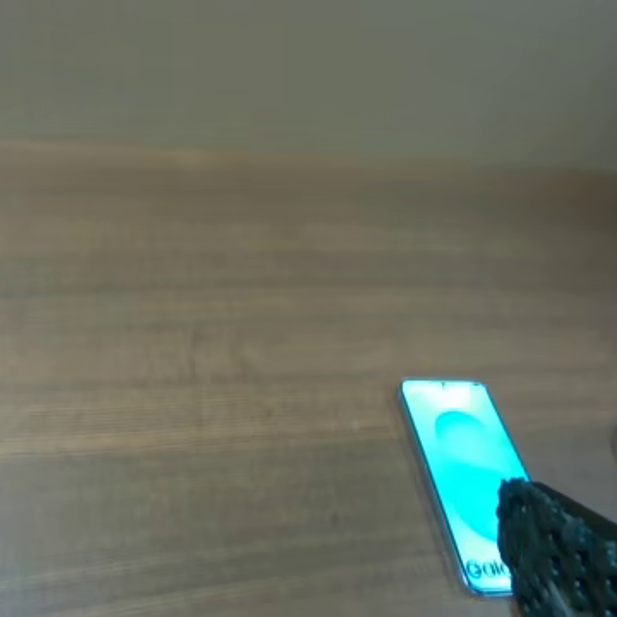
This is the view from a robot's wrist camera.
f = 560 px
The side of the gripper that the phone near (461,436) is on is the right.
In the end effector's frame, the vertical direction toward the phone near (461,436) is down.
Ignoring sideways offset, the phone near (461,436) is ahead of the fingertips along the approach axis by 0.229 m.
